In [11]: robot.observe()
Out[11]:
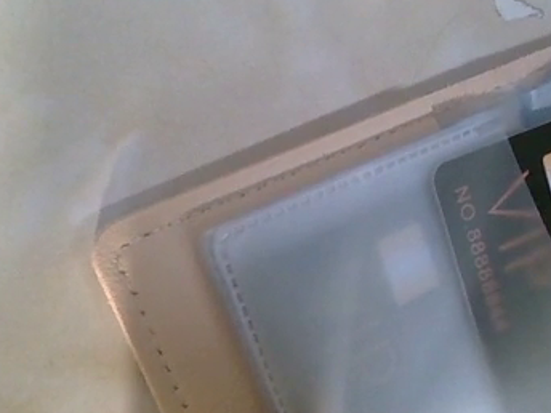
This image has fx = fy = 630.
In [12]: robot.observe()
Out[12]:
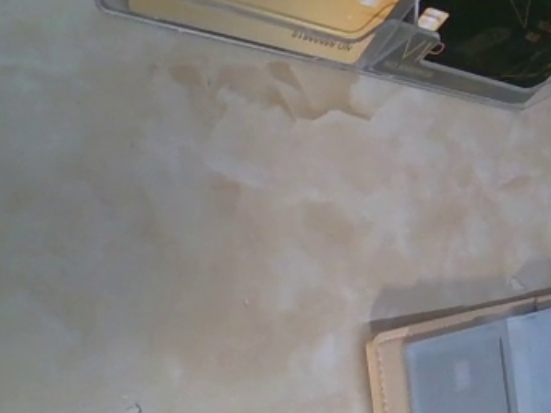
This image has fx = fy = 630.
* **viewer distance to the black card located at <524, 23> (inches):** 9
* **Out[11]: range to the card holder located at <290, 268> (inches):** 4
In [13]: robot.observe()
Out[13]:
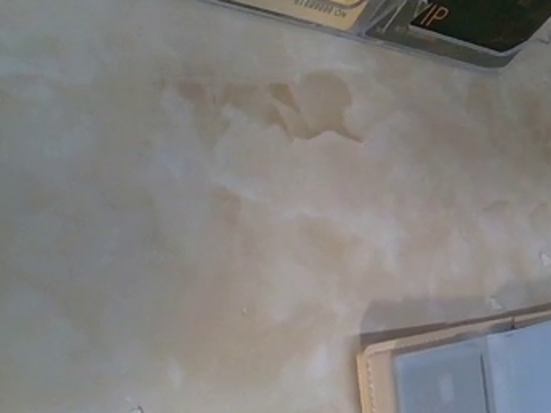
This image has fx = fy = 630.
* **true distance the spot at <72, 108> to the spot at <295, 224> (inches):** 3
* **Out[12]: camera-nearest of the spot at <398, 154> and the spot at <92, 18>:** spot at <92, 18>
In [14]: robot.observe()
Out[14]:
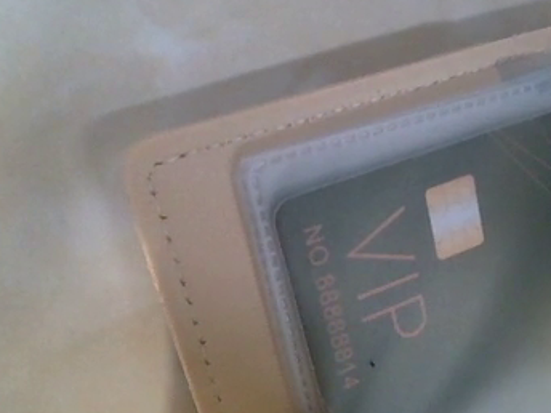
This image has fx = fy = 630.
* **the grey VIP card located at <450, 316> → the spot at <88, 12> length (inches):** 3
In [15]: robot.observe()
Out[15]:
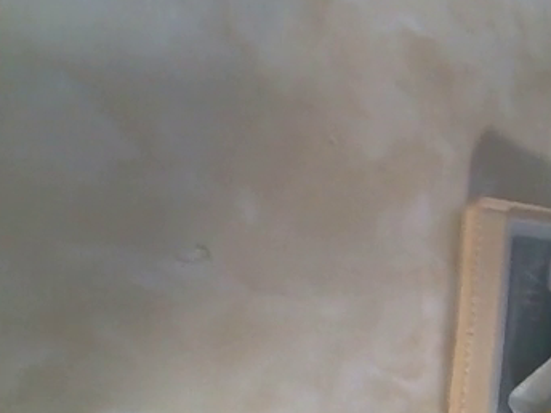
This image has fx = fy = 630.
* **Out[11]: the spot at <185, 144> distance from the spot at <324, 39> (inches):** 1
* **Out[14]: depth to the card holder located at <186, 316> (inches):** 3
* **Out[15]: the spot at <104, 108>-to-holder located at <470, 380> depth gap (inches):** 2
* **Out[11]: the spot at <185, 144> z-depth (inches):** 4
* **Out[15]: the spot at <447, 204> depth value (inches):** 7
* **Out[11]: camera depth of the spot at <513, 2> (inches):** 5
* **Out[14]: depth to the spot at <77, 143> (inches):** 3
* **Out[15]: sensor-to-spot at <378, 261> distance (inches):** 7
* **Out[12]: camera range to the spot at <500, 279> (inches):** 11
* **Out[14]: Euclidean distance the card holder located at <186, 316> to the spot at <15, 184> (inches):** 1
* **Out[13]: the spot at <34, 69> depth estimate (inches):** 7
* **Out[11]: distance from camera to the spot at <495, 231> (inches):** 4
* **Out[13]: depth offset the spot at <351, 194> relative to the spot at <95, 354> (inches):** 3
